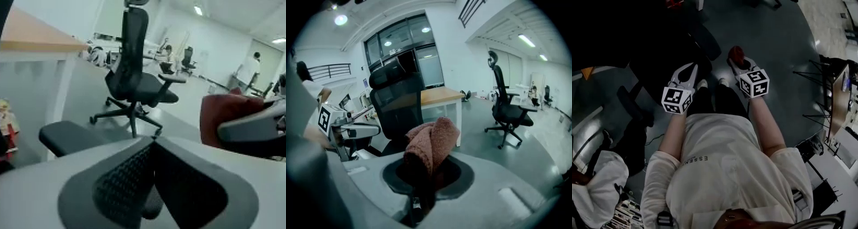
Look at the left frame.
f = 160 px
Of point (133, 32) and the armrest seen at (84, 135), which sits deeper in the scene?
point (133, 32)
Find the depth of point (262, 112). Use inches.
7.2 in
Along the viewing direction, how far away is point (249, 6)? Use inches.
122.8 in
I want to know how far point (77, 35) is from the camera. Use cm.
313.0 cm
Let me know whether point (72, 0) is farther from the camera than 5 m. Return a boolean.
false
